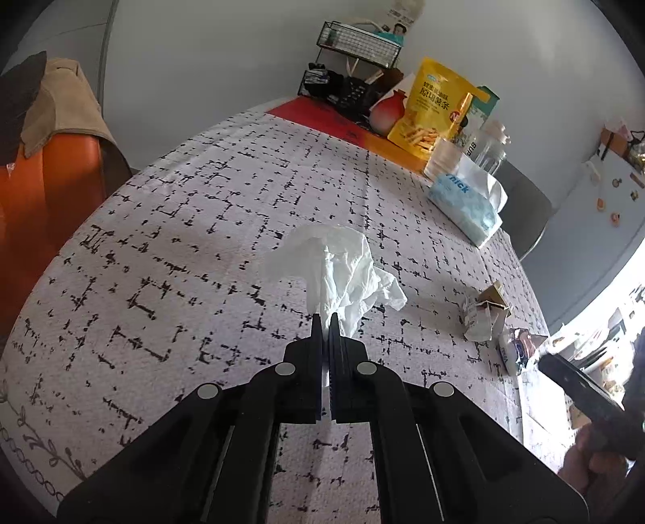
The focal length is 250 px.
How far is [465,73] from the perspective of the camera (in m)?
0.627

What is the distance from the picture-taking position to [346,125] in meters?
0.582

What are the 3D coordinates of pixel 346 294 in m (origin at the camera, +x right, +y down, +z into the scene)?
(0.013, 0.020, 0.135)

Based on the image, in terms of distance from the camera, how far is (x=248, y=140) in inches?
13.19

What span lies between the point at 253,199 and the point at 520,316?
0.414 metres

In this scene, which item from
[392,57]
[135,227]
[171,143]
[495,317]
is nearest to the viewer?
[135,227]

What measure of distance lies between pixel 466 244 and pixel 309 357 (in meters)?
0.373

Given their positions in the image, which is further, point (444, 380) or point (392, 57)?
point (392, 57)

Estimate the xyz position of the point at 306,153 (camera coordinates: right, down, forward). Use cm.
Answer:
(-2.3, -16.3, 36.4)

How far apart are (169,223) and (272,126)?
308 millimetres

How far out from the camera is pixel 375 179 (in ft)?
1.255

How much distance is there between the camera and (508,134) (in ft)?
2.430

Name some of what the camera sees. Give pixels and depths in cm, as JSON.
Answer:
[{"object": "snack bag", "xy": [433, 113], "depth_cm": 53.9}, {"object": "crumpled tissue", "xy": [343, 270], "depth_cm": 13.5}, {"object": "tissue pack", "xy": [464, 202], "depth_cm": 37.0}, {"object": "table", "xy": [182, 242], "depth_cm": 17.9}]

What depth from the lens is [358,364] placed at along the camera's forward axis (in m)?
0.081

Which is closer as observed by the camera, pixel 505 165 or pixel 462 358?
pixel 462 358

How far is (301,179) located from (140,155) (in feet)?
4.113

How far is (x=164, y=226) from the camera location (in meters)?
0.182

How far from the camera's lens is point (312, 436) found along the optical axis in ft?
0.393
